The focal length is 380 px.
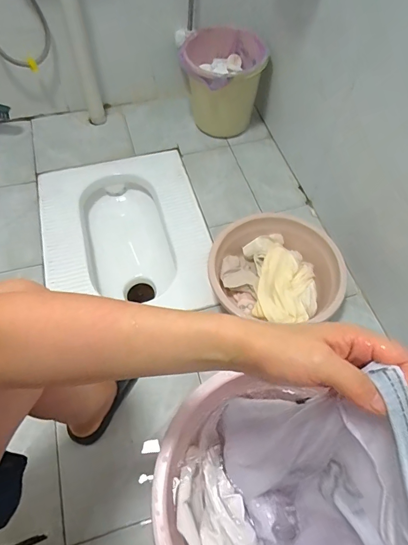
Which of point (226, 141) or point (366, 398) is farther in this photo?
point (226, 141)

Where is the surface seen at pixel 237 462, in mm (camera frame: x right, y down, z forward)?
(43, 244, 491)

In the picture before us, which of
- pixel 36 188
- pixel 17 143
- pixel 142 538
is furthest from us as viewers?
pixel 17 143

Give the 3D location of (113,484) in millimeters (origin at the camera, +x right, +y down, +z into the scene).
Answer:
(-167, 390, 709)

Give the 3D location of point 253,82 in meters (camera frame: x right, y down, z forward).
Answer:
(0.144, -0.552, 1.082)

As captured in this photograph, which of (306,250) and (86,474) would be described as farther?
(306,250)

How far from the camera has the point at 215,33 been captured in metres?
1.19

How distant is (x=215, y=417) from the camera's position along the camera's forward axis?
0.55 m

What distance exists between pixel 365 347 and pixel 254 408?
11.29 inches

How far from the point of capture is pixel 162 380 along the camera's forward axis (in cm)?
79.1

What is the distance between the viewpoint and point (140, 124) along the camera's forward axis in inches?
51.20

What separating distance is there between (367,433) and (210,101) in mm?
1093

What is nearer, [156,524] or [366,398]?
[366,398]

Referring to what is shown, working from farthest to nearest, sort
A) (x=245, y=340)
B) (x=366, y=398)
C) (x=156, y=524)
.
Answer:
(x=156, y=524) → (x=245, y=340) → (x=366, y=398)

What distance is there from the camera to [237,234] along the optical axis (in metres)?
0.93

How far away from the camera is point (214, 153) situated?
1240mm

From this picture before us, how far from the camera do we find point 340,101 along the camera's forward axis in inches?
36.69

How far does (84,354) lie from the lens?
28.4cm

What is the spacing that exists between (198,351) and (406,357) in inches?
5.60

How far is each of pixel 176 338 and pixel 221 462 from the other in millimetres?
313

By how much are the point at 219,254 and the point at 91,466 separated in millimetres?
504

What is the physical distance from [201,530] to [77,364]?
32.2cm

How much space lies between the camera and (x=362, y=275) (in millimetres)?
1038
